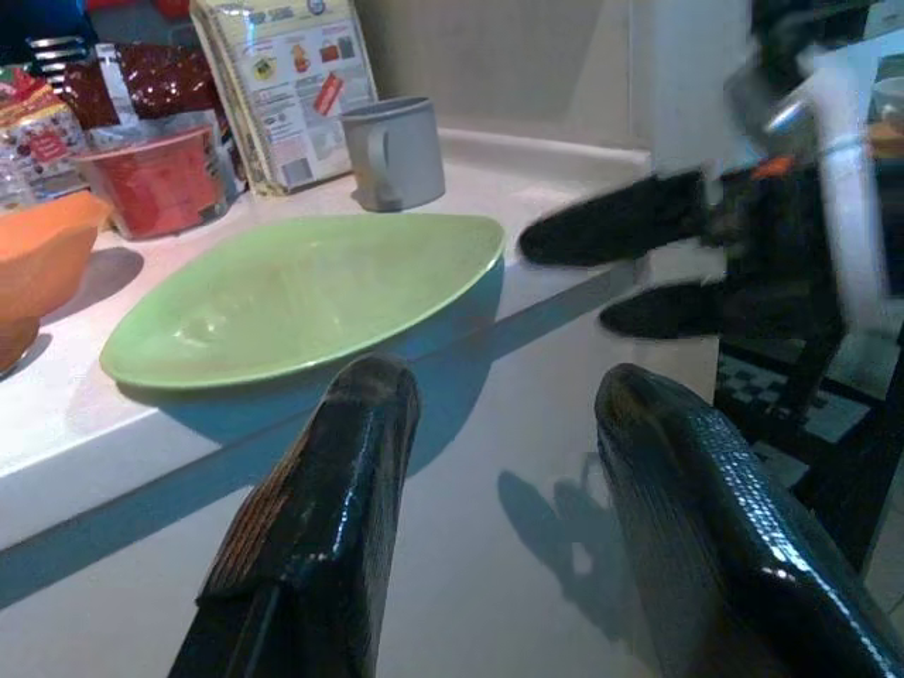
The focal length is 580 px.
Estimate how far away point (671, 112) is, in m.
0.358
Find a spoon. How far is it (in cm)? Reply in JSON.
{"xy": [20, 332], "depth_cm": 36.1}
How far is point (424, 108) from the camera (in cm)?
44.8
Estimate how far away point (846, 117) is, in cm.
16.4
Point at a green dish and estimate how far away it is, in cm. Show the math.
Position in the image: (246, 321)
Endpoints: (103, 349), (503, 235)
Size in the image = sqrt((503 - 103)**2 + (349 - 235)**2) = 416 px
Real size ~ 21.9 cm
Distance from the camera = focal length * real size / size in the image = 580 * 21.9 / 416 = 30.5 cm
